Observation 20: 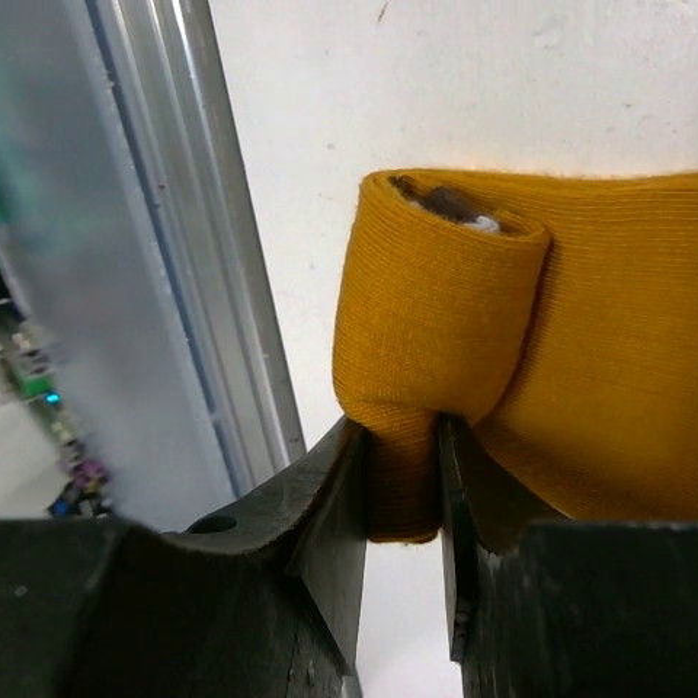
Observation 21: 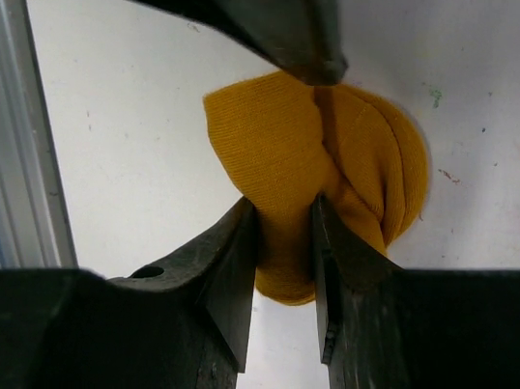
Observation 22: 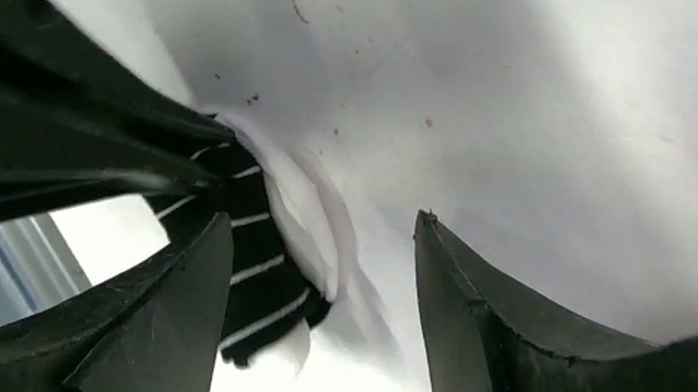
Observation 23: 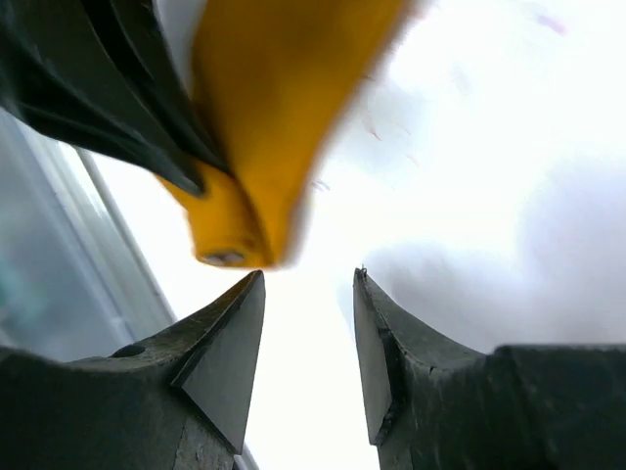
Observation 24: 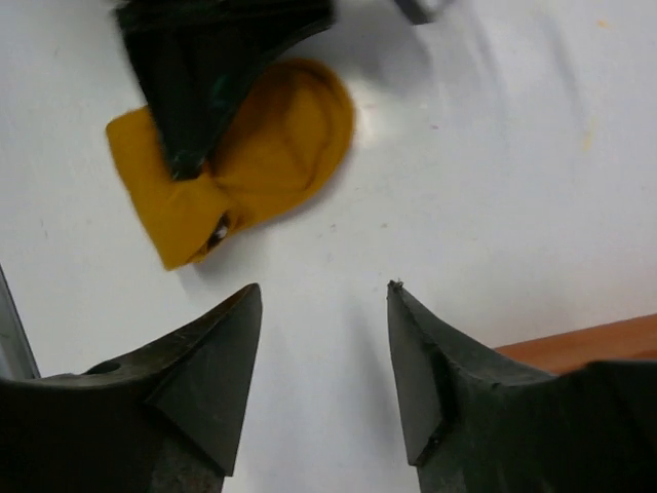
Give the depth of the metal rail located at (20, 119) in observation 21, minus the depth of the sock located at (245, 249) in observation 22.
0.055 metres
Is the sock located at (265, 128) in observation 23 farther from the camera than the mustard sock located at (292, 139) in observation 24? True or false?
False
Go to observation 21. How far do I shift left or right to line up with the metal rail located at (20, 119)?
Left by 0.167 metres
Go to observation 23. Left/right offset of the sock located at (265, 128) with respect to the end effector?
Left by 0.021 metres
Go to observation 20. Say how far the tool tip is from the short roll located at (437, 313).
0.041 metres
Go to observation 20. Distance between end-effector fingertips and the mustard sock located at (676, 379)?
0.068 metres
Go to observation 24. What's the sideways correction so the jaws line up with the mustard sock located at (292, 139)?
Left by 0.023 metres
